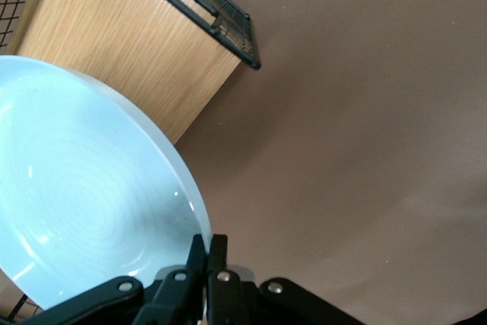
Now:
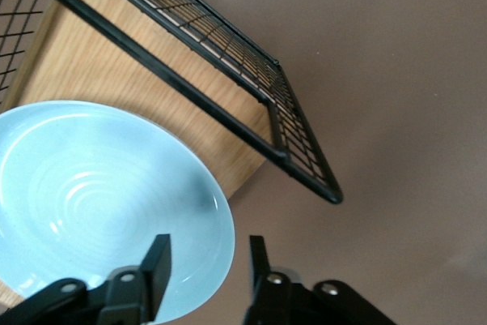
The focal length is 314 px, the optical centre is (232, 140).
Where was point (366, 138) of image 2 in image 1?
[328, 86]
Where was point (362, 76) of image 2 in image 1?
[323, 28]
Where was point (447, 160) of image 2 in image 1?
[399, 105]
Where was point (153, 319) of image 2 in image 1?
on the gripper
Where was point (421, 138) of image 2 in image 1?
[376, 86]
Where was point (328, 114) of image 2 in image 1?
[294, 64]
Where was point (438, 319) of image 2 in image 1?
[397, 255]
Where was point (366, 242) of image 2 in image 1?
[332, 183]
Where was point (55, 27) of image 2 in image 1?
out of view
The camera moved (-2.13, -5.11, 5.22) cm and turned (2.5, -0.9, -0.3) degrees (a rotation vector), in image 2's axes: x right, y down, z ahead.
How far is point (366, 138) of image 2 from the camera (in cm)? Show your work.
Match in image 1: (328, 86)
Lens distortion: small
With the camera's turn undone = (328, 86) rotated by (-2.5, 0.9, 0.3) degrees = (333, 100)
Parallax in y = 100 - 138 = -38 px
Pixels from centre = 100 - 140 = -40 px
Depth = (focal length * move down - pixels from centre * move ahead) / parallax = (314 * (-5.11) - (-40) * 5.22) / (-38) = (-1604.54 - (-208.8)) / (-38) = -1395.74 / (-38) = 36.7 cm
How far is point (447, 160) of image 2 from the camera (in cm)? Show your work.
Match in image 1: (399, 105)
Lens distortion: small
With the camera's turn undone = (399, 105) rotated by (-2.5, 0.9, 0.3) degrees = (405, 119)
Parallax in x = 405 - 447 = -42 px
Pixels from centre = 405 - 232 = 173 px
Depth = (focal length * move right - pixels from centre * move ahead) / parallax = (314 * (-2.13) - 173 * 5.22) / (-42) = (-668.82 - 903.06) / (-42) = -1571.88 / (-42) = 37.4 cm
